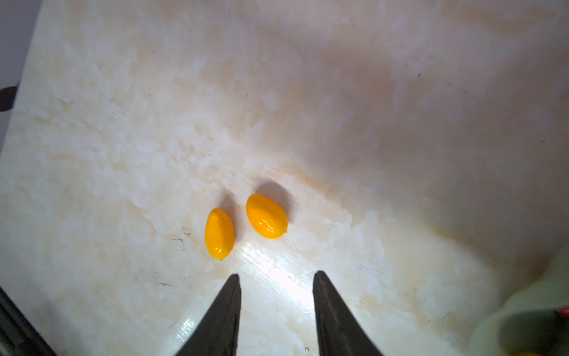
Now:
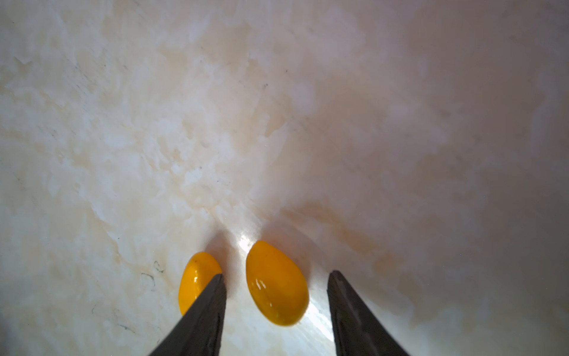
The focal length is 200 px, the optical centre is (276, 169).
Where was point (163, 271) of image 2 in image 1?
[189, 234]
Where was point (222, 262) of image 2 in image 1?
[231, 216]
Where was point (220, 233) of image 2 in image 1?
[228, 196]
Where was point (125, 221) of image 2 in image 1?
[157, 203]
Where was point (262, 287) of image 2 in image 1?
[258, 215]
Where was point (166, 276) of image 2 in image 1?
[192, 236]
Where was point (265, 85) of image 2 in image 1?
[246, 95]
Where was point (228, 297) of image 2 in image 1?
[238, 240]
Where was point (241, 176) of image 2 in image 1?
[237, 155]
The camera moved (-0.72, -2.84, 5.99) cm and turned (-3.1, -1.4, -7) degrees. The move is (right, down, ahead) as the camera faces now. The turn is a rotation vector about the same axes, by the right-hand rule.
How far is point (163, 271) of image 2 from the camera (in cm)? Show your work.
Same point in image 1: (189, 234)
Lens distortion: small, but non-square pixels can throw off triangulation
Depth by eye ≈ 13.7 cm
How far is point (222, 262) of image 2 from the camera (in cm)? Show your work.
Same point in image 1: (231, 216)
Lens distortion: small
With the camera's turn undone = (231, 216) rotated by (3.1, 1.4, 7) degrees = (232, 199)
Parallax in y = 199 - 262 = -63 px
Pixels from centre = 199 - 169 = 30 px
Depth = (focal length * move down - pixels from centre * move ahead) / parallax = (200 * (-2.84) - 30 * 5.99) / (-63) = (-568 - 179.7) / (-63) = -747.7 / (-63) = 11.9 cm
